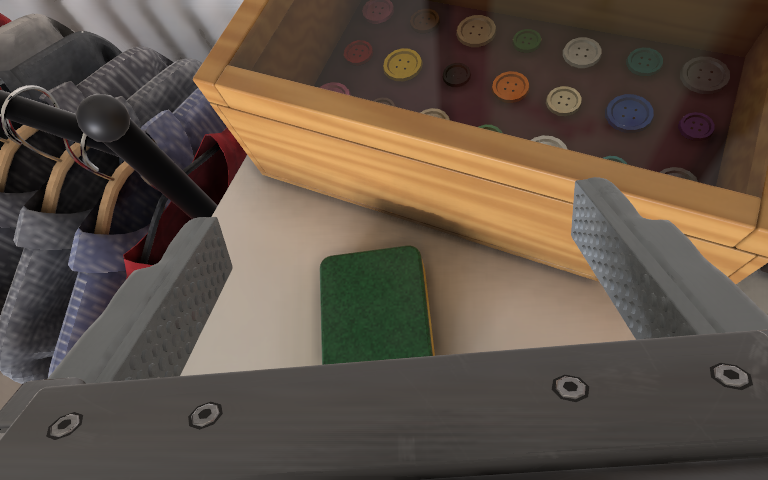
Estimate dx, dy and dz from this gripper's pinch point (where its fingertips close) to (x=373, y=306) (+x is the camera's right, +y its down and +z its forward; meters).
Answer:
(-0.010, 0.044, 0.143)

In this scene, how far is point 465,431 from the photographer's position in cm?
6.5

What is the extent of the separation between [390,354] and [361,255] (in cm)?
6.5

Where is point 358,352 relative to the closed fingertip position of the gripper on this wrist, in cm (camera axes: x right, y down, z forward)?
(-1.8, 7.0, 13.4)

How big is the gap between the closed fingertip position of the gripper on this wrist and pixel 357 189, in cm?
18.6

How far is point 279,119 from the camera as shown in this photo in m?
0.30

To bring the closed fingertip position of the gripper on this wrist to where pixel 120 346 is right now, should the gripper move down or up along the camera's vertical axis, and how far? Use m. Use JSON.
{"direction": "down", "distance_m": 0.027}

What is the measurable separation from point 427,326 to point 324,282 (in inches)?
2.75

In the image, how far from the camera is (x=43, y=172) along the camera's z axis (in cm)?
65.0

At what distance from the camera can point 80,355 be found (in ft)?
0.35

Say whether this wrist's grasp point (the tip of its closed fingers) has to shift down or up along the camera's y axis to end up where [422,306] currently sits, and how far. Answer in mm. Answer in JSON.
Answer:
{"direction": "down", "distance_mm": 44}

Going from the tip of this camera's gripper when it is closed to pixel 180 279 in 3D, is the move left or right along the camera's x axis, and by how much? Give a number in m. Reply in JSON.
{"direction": "left", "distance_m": 0.057}

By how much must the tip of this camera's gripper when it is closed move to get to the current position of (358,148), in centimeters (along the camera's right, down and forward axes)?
(-1.8, -4.7, 12.7)

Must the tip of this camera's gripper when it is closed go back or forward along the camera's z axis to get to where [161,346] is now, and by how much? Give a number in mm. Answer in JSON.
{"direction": "back", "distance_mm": 43}

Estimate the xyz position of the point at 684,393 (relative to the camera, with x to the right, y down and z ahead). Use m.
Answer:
(0.039, 0.020, 0.066)

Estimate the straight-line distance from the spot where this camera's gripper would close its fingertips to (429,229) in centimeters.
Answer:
19.5

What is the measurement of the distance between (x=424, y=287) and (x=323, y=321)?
6.4 centimetres

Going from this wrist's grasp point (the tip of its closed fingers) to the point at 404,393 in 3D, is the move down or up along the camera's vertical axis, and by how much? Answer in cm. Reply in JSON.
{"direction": "down", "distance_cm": 2.6}

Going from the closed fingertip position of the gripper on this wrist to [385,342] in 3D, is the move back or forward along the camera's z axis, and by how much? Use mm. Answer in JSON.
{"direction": "forward", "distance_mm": 134}

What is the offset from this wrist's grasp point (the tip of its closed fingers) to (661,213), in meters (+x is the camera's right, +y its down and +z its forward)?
(0.120, -0.007, 0.065)
